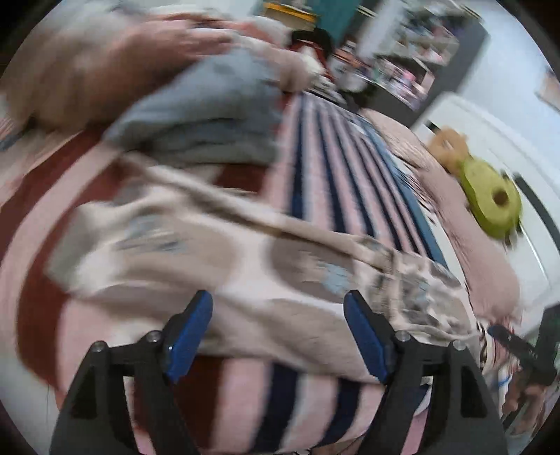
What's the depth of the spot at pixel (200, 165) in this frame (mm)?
Around 280 millimeters.

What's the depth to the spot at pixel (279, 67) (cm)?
Around 56.2 centimeters.

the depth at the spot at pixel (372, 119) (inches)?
Around 43.7 inches.

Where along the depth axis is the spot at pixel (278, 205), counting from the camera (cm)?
Around 29.1 centimeters.

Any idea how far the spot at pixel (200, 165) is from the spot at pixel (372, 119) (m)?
Around 1.252 meters.

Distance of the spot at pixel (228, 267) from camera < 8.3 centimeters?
No.

